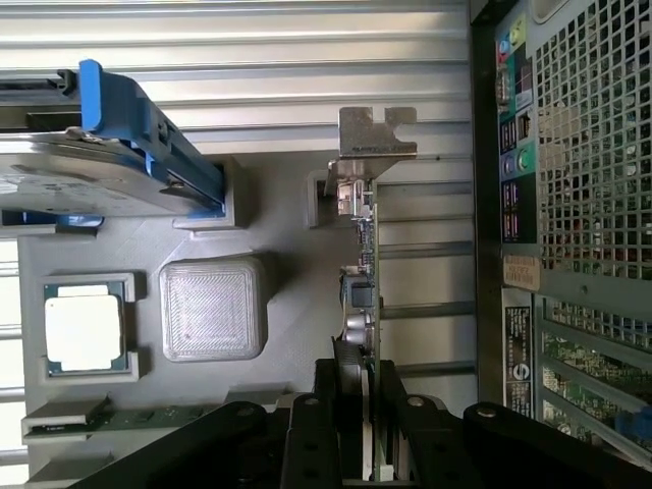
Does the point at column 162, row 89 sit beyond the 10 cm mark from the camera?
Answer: yes
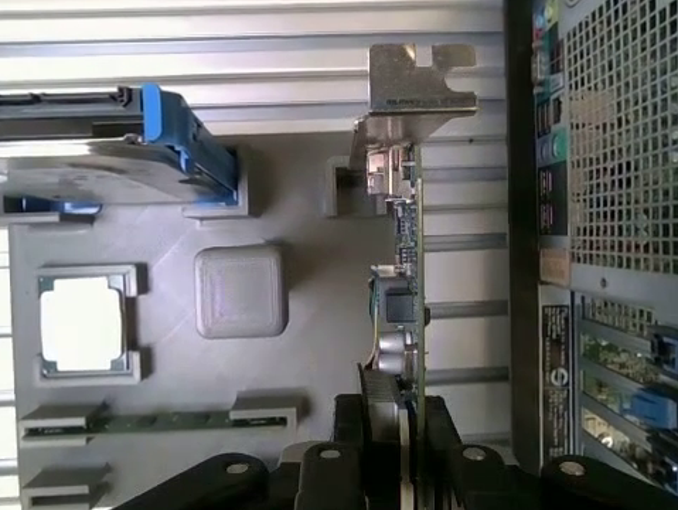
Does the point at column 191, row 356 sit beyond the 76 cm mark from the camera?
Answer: no
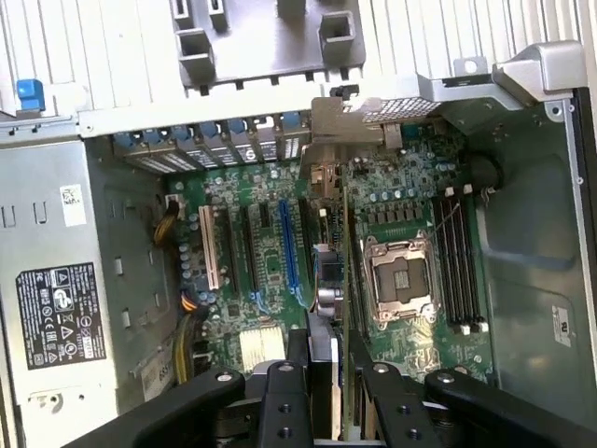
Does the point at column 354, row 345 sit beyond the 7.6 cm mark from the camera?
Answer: yes
